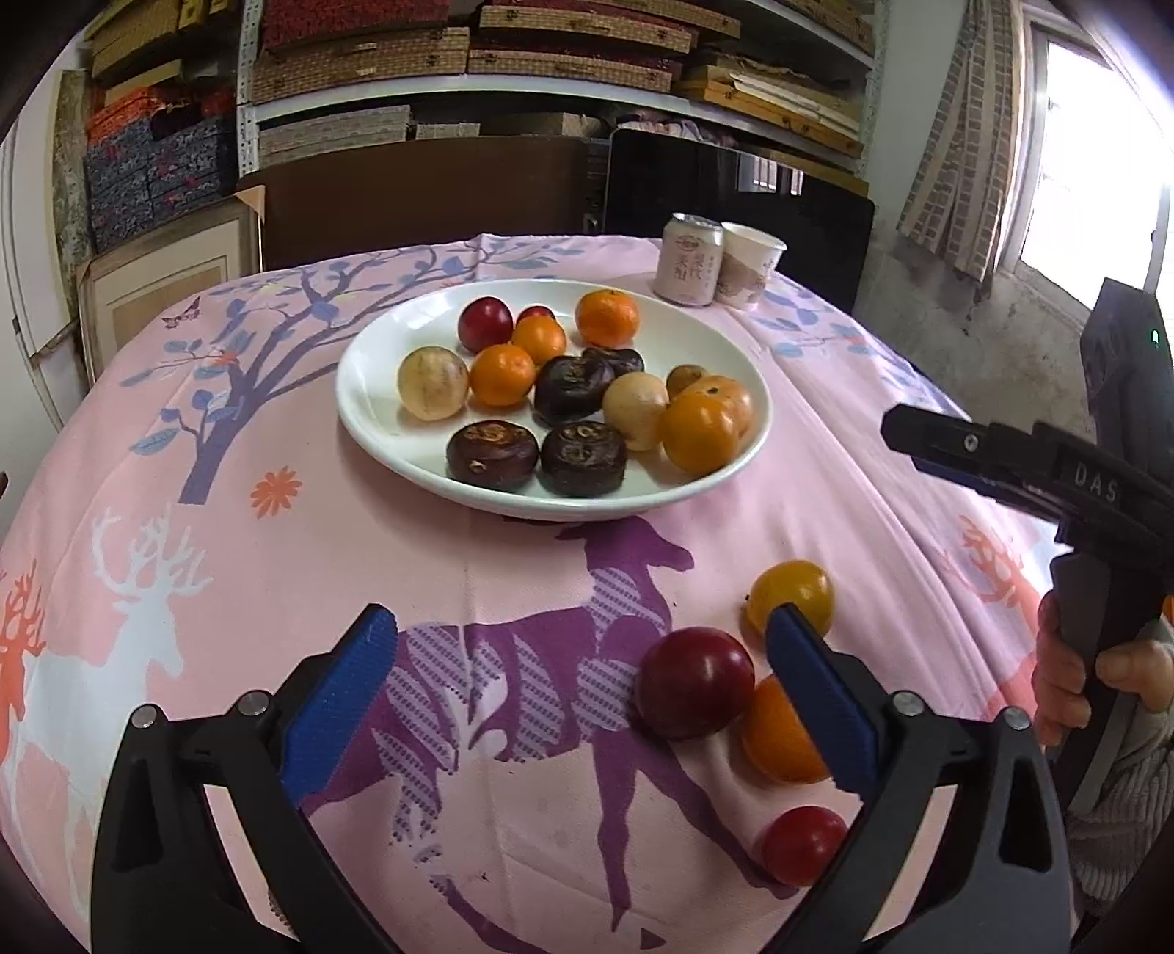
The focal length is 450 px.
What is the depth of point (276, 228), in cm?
77.4
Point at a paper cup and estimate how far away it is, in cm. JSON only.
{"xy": [752, 253], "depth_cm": 39.4}
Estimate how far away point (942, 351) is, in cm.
110.0
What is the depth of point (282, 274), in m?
0.418
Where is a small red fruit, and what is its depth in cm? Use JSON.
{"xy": [695, 684], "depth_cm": 12.5}
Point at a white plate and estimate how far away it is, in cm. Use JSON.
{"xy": [670, 339], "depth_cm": 32.7}
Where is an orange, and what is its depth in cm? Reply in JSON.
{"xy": [605, 316], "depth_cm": 30.2}
